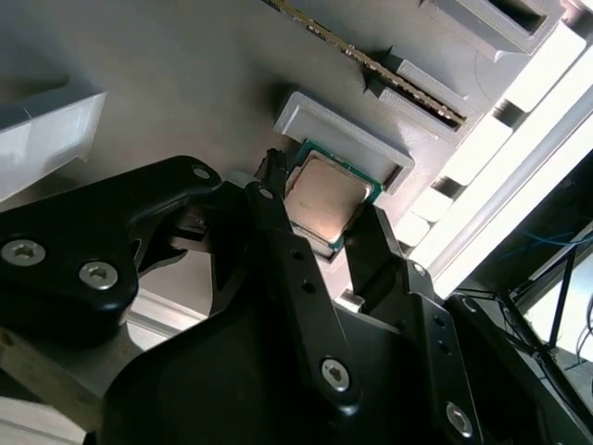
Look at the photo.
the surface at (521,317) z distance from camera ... 105.1 centimeters
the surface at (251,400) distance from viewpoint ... 6.1 centimeters
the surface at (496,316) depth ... 117.9 centimeters
